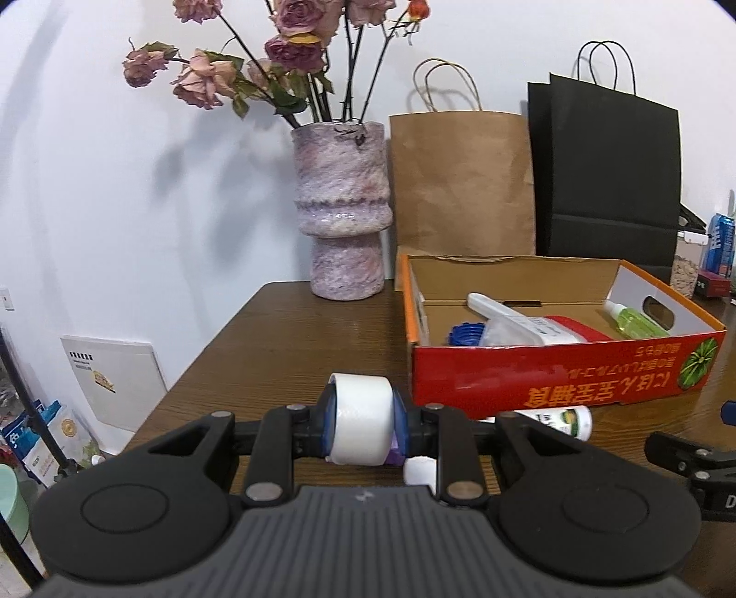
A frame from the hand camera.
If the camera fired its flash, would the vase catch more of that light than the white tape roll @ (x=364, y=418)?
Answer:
no
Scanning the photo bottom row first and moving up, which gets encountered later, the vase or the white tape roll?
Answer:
the vase
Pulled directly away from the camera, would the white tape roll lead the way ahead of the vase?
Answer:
no
